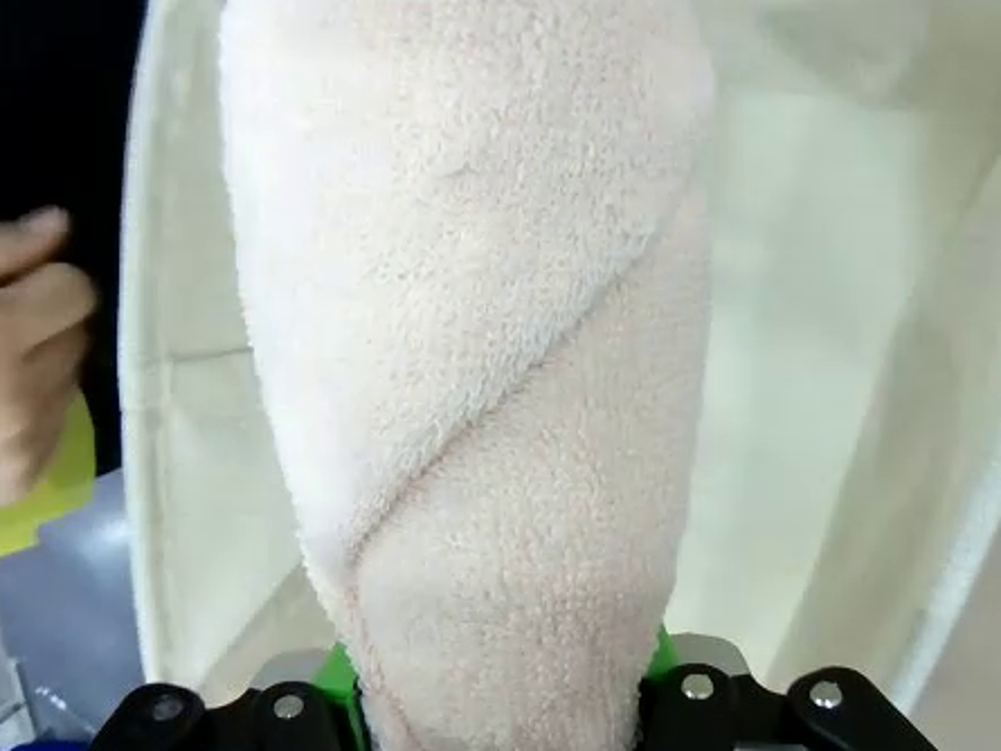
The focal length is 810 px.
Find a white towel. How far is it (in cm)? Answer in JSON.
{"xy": [469, 77], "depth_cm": 8.2}
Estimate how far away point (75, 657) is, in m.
2.42
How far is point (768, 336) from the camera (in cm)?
25.2
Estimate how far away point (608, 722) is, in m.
0.11
